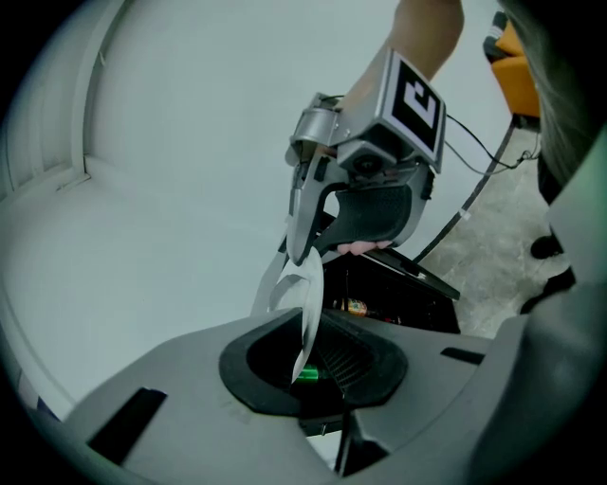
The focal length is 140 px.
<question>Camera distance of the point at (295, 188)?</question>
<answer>Close to 125 mm.</answer>
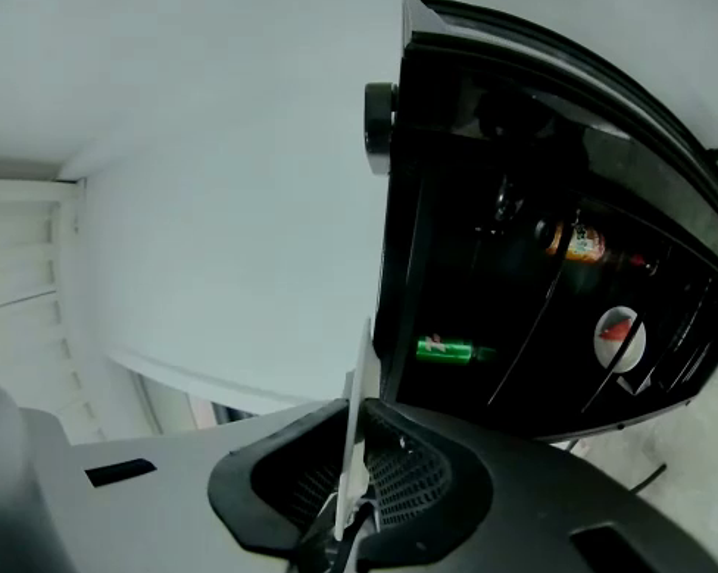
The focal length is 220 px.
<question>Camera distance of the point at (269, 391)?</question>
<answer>Close to 707 mm.</answer>
